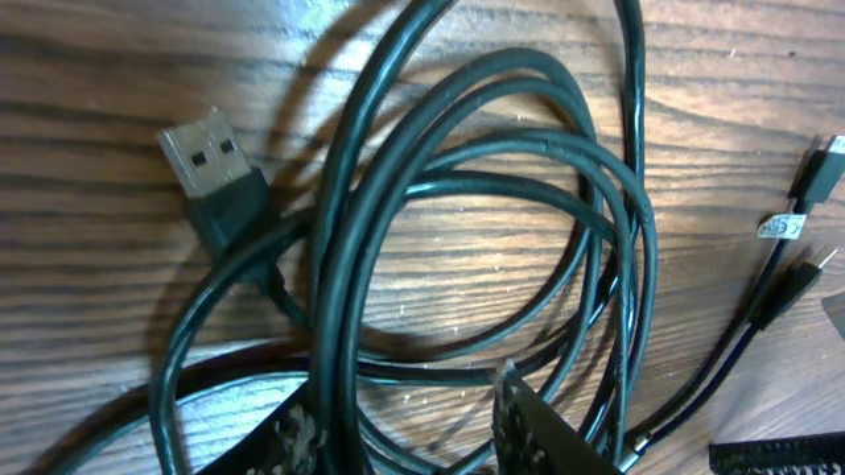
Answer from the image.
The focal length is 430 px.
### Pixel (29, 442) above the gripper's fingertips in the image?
no

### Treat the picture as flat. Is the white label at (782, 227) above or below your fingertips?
above

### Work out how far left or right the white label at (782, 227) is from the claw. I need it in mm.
right 152 millimeters

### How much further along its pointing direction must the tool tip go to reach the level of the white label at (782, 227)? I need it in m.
0.093 meters

